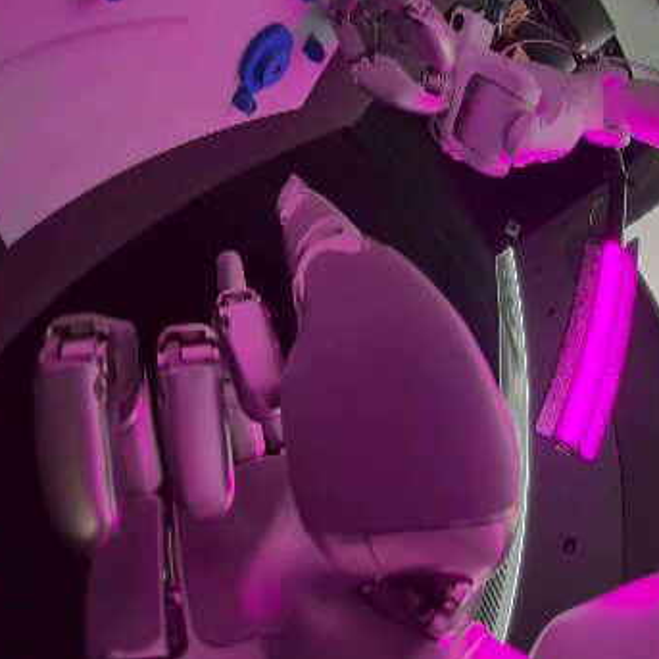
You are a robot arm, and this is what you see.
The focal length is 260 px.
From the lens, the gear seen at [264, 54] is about 0.174 meters away.
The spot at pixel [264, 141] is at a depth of 0.363 meters.
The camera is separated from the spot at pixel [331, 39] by 0.245 meters.
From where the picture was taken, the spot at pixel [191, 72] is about 0.140 meters away.
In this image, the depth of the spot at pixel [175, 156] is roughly 0.215 meters.
